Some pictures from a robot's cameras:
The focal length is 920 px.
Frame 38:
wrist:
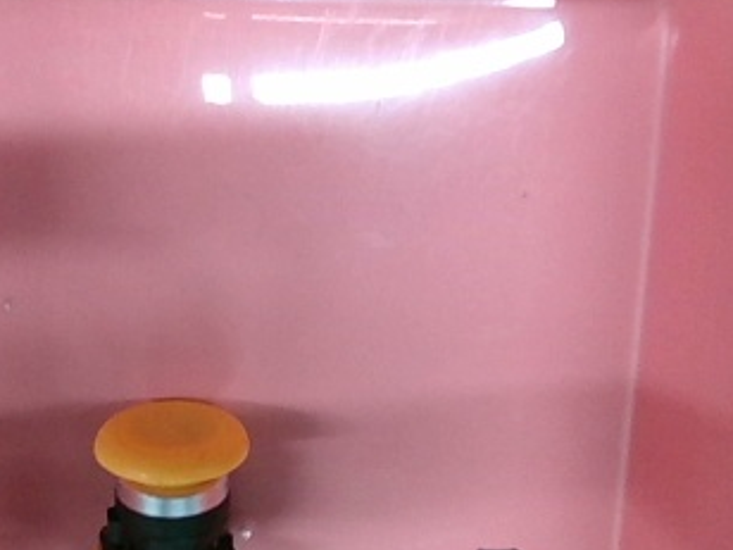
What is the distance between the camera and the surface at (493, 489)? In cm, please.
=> ~26.4 centimetres
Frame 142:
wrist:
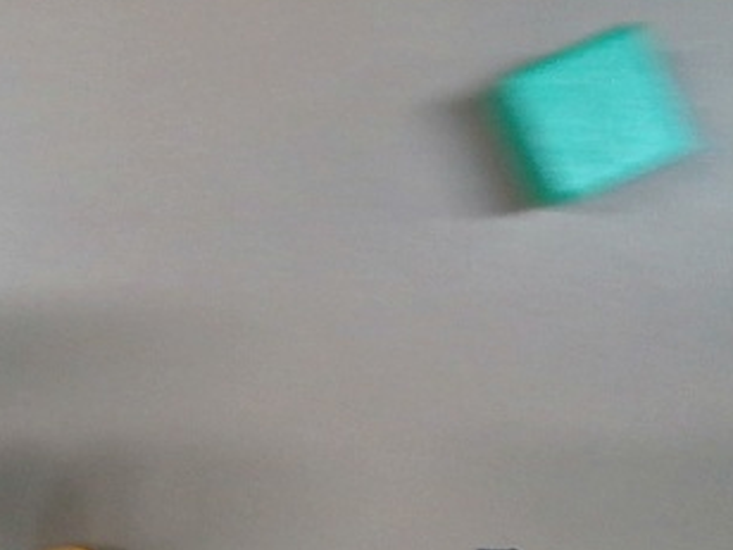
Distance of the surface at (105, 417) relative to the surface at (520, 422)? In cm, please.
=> ~16.5 centimetres
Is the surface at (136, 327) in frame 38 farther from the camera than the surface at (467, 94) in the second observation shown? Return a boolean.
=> false
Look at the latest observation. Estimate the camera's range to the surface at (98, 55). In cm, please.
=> ~36.0 centimetres
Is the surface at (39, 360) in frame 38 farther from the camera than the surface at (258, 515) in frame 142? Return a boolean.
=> false
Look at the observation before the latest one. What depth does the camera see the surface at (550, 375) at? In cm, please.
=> ~25.8 centimetres
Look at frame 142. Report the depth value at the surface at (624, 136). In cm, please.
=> ~32.3 centimetres
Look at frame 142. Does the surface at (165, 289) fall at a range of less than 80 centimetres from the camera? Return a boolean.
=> true
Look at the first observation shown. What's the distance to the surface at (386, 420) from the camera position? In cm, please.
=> ~25.7 centimetres
